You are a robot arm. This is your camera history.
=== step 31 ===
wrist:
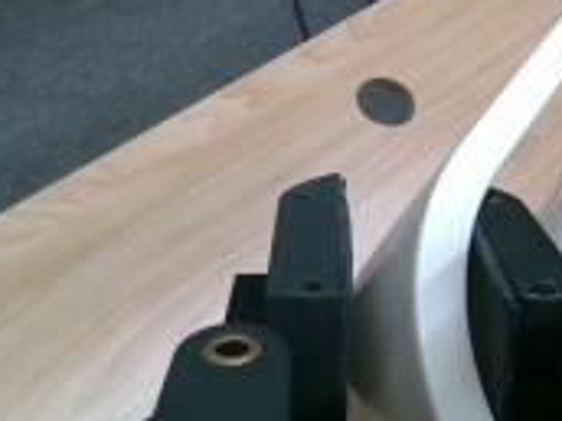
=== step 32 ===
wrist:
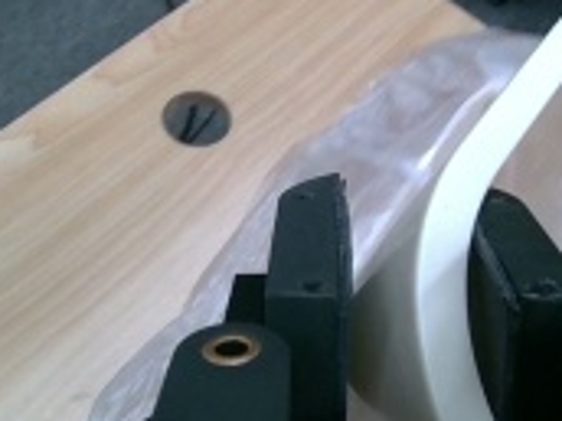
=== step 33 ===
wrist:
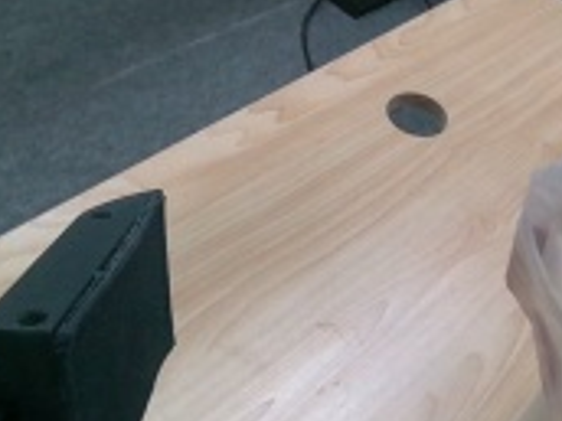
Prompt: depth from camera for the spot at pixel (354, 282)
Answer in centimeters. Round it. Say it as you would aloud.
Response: Forty-six centimetres

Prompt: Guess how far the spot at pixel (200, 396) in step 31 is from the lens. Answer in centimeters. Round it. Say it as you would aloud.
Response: Seven centimetres

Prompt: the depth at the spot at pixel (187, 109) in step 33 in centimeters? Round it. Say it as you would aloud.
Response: One hundred forty-eight centimetres

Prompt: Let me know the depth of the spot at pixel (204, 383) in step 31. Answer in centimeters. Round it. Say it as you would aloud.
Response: Seven centimetres

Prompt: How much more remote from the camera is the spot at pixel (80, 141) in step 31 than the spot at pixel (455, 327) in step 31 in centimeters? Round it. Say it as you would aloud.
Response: One hundred twenty-three centimetres

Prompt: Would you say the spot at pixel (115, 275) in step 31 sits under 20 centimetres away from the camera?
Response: No

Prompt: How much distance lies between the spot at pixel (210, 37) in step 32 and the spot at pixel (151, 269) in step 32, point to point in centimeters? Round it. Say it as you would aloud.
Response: Twenty centimetres

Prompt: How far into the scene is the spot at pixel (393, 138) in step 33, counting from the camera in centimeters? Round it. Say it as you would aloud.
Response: Fifty-four centimetres

